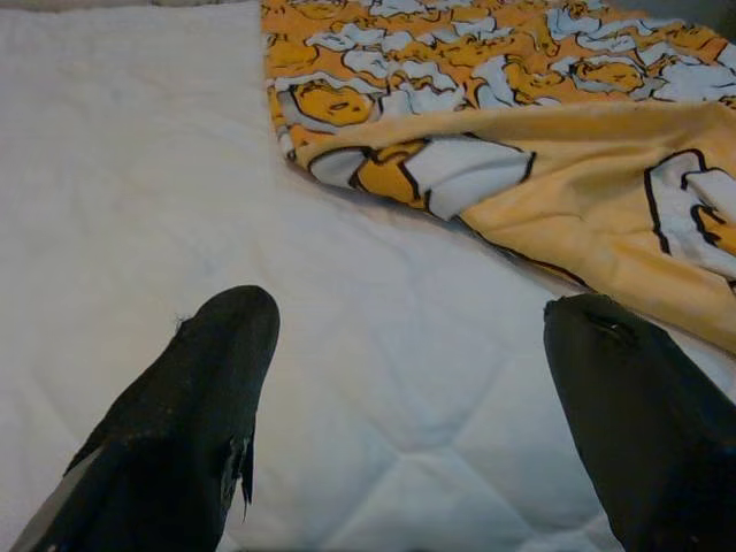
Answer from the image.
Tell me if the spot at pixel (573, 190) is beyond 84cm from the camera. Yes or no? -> no
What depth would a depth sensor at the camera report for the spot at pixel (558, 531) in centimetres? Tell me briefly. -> About 31.1cm from the camera.
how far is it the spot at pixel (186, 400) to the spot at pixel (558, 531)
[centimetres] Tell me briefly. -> Around 32.5cm, point to point.
